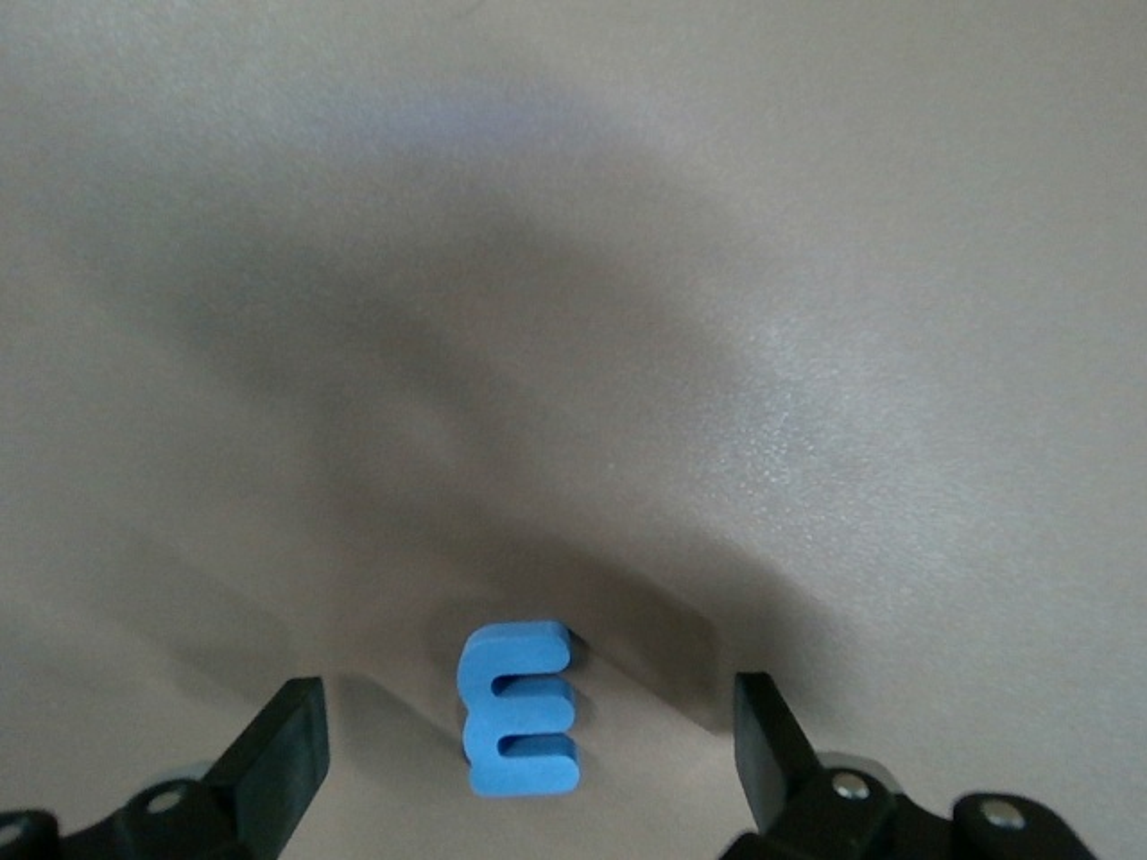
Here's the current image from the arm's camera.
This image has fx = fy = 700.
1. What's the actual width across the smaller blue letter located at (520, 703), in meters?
Close to 0.022 meters.
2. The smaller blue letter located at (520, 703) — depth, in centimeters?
That's 14.5 centimeters.
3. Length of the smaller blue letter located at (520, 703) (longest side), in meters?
I'd guess 0.037 meters.
